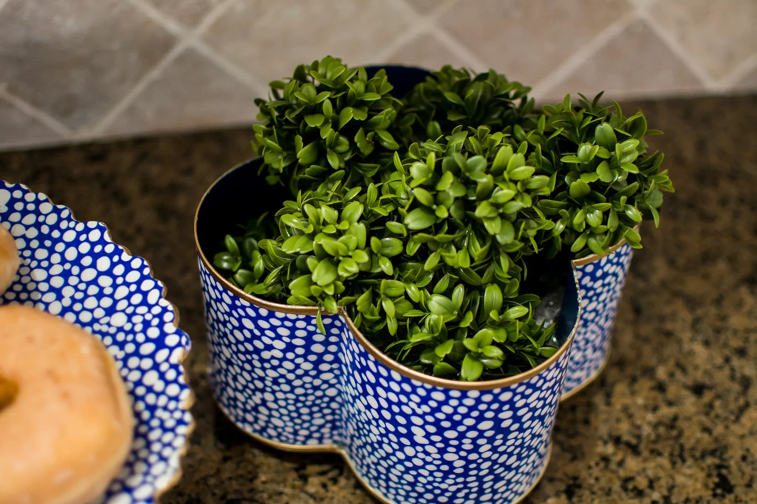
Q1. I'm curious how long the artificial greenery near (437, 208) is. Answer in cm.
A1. Approx. 24.0cm.

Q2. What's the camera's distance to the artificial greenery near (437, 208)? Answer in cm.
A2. Approx. 50.7cm.

